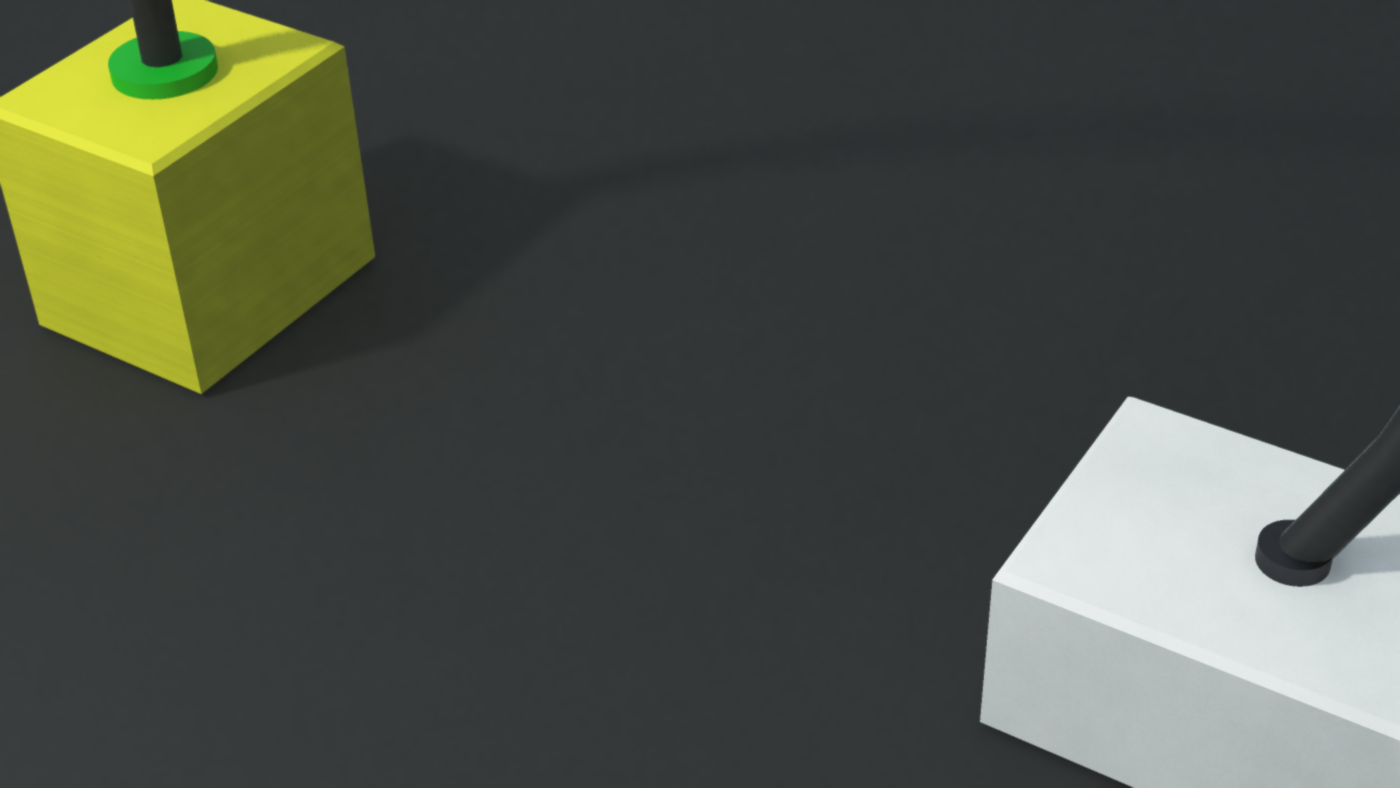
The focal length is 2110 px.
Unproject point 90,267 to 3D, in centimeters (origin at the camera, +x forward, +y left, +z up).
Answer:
(60.2, 17.4, 3.6)

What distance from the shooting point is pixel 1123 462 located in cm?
50.1

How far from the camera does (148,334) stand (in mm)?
605

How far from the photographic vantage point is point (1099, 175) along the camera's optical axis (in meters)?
0.688

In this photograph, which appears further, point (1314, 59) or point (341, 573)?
point (1314, 59)

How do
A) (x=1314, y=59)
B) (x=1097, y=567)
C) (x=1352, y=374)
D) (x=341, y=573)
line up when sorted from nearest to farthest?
(x=1097, y=567)
(x=341, y=573)
(x=1352, y=374)
(x=1314, y=59)

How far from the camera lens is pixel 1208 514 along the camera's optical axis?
48.6 cm

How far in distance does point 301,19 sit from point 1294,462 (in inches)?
17.02

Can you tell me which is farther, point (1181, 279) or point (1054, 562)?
point (1181, 279)

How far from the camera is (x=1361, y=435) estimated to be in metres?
0.584

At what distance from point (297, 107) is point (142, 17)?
0.161 ft

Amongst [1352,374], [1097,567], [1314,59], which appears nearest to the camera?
[1097,567]

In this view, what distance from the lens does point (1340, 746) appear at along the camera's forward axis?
0.444 m

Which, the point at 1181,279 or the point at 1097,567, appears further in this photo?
the point at 1181,279

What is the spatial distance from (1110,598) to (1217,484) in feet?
0.158

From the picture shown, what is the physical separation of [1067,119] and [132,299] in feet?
1.033

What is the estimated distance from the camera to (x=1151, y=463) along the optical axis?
500 mm

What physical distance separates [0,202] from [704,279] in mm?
236

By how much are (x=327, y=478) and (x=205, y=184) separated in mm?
87

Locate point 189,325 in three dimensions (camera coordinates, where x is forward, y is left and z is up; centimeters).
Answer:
(59.3, 14.3, 1.9)

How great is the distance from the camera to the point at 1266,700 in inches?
17.65

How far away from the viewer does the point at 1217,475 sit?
1.628ft

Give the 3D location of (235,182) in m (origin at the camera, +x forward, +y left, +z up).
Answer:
(0.590, 0.130, 0.059)
